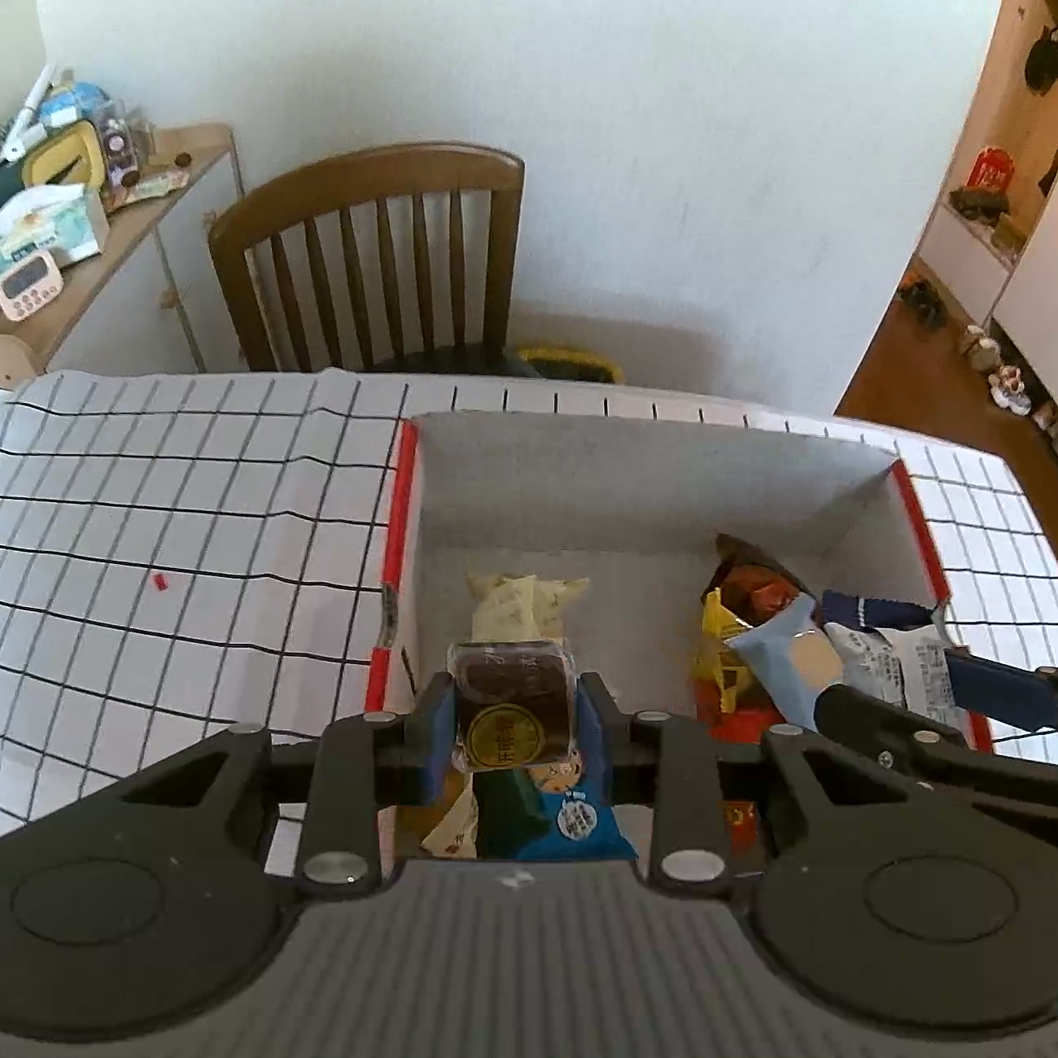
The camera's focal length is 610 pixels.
Measure the width of the yellow round label at column 505, row 736 from the image. A rough figure will do. Spell it out. Eighteen millimetres
For this image, determine the depth of the yellow round label at column 505, row 736. A rough figure will do. Spell it out. One hundred forty-two millimetres
